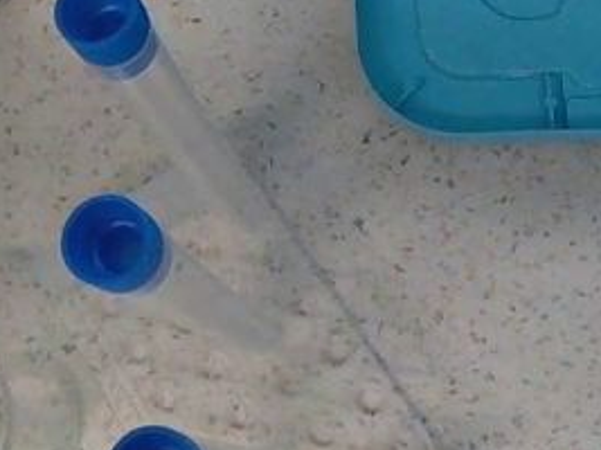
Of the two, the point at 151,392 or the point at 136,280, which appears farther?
the point at 151,392

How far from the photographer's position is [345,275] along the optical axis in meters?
0.305

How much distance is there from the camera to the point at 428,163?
31.0 centimetres

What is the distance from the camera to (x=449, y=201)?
0.306 meters

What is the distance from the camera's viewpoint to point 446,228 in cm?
30.4

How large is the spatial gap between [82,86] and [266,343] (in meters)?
0.122

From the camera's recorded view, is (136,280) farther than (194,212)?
No

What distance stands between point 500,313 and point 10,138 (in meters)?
0.190

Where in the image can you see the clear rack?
[318, 421]

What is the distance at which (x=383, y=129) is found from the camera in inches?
12.41

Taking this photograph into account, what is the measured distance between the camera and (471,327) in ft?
0.971

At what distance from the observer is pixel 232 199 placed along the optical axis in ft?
0.928

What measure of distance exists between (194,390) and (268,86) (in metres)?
0.112

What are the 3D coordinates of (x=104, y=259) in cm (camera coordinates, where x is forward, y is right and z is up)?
(14.9, -3.3, -0.6)

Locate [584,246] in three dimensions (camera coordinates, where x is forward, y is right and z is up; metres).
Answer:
(0.297, 0.096, -0.007)

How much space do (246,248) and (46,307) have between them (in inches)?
2.93

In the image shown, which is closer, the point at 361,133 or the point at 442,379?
the point at 442,379

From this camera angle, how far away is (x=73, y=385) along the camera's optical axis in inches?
12.14
